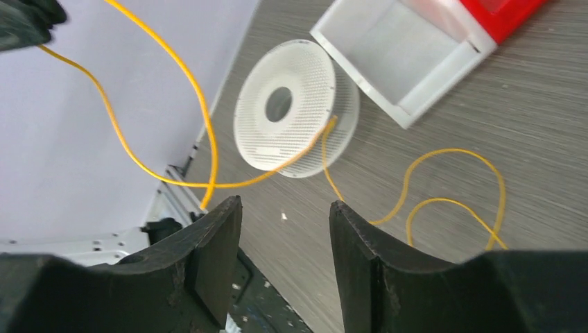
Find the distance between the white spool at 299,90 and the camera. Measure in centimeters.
Somewhere near 42.0 cm.
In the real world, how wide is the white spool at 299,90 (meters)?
Looks like 0.201 m.
